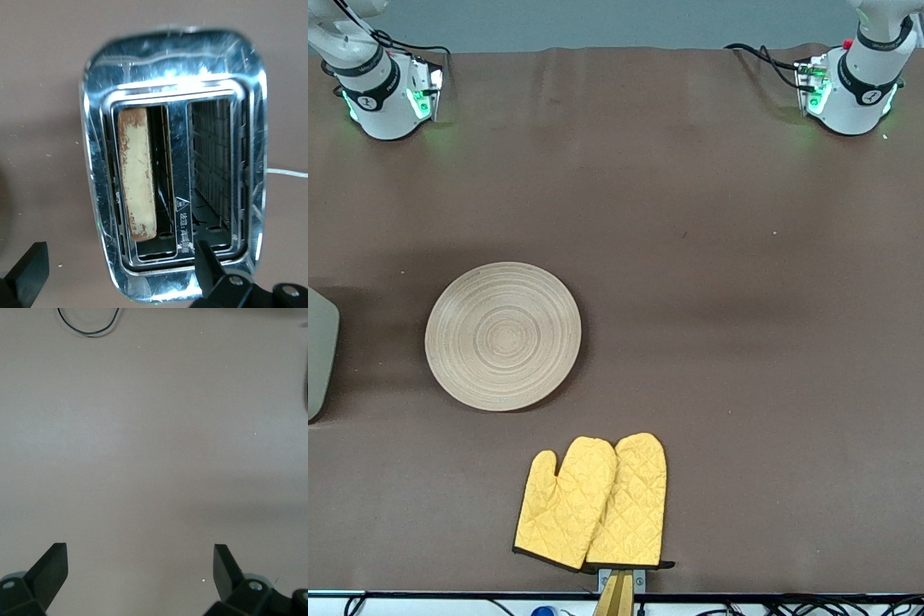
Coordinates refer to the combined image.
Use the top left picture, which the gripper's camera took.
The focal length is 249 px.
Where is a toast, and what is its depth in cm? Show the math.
Position in the image: (137, 174)
Opposite edges: (130, 108), (142, 241)
Span in pixels = √((142 - 130)² + (241 - 108)²) = 134 px
Real span ≈ 11.7 cm
Distance = focal length · real span / span in pixels = 249 · 11.7 / 134 = 21.7 cm
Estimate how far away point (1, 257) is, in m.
0.41
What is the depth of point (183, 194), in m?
0.21
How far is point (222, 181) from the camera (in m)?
0.24
